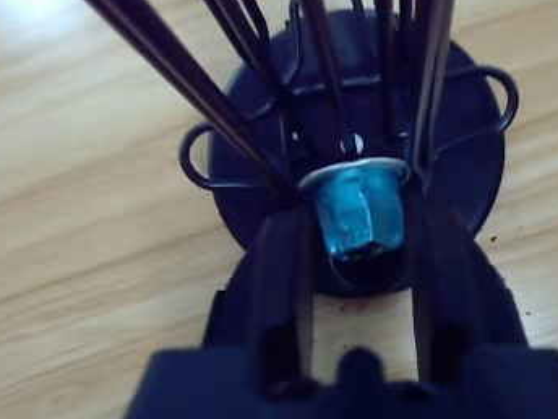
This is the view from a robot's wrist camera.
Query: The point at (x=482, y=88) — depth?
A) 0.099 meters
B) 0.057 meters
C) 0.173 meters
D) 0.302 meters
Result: C)
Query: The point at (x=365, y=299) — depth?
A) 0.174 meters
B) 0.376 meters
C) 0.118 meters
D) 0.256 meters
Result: A)
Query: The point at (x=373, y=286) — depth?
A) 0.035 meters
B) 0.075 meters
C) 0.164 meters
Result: C)
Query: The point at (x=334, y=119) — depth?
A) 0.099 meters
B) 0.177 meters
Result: B)
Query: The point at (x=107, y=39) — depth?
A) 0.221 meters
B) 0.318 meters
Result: A)
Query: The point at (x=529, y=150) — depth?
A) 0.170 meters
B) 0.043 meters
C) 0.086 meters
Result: A)
